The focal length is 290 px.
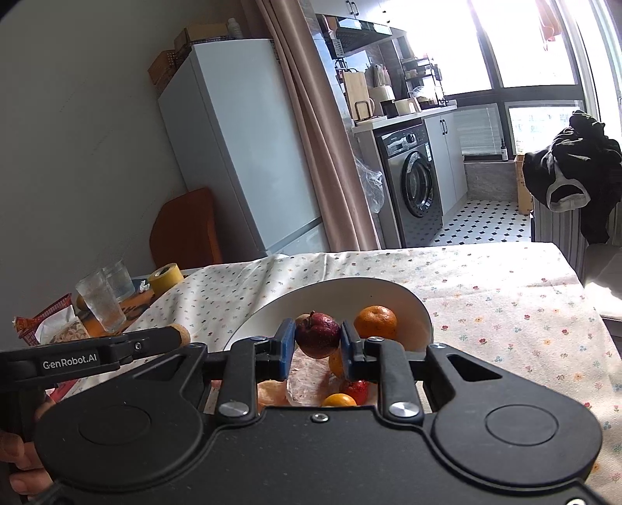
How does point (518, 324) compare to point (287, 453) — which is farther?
point (518, 324)

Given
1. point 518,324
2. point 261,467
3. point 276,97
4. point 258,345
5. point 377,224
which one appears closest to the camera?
point 261,467

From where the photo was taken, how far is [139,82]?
1076 mm

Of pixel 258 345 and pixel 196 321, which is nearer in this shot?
pixel 258 345

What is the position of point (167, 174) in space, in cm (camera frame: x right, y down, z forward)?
(-76.8, -41.4, 128.6)

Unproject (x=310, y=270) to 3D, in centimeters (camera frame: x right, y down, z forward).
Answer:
(-1.4, 2.3, 48.2)

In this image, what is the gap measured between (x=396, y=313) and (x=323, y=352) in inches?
6.92

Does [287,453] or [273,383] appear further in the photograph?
[273,383]

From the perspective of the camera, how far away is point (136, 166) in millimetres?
1165

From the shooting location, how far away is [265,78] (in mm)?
1018

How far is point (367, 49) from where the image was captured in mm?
2288

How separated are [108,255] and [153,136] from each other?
627 millimetres

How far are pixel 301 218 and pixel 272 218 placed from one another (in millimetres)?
153

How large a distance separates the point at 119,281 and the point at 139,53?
50.30 inches

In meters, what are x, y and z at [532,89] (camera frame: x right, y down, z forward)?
(1.760, -1.375, 1.593)

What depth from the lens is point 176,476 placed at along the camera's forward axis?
0.04 metres

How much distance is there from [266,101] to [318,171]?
15.03 inches

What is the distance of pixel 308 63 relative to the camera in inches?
42.18

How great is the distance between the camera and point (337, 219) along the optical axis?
4.281 ft

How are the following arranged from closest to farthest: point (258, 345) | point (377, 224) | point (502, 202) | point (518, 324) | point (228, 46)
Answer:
point (258, 345)
point (518, 324)
point (228, 46)
point (377, 224)
point (502, 202)

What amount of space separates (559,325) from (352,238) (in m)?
1.13

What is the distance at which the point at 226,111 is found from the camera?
0.93 metres

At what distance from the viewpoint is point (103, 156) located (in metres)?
1.04
